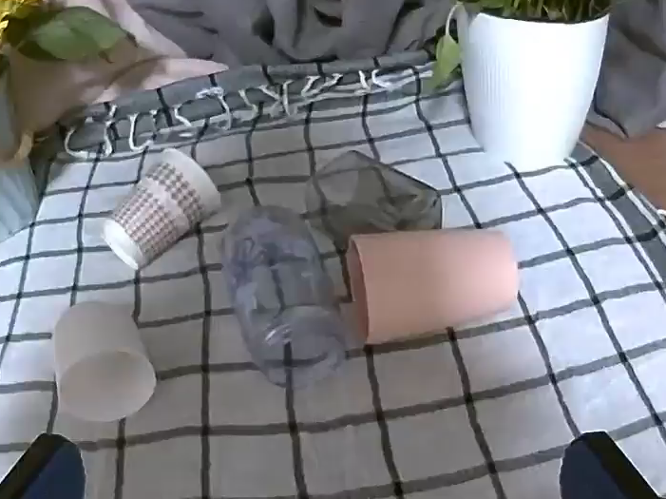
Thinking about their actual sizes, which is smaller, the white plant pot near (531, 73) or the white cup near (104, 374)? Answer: white cup
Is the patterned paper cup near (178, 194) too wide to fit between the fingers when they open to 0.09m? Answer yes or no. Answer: No
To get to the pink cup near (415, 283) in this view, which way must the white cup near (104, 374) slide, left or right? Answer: right
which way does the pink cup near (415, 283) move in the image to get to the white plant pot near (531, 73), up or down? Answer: up
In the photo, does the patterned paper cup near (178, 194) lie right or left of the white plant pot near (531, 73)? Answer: left
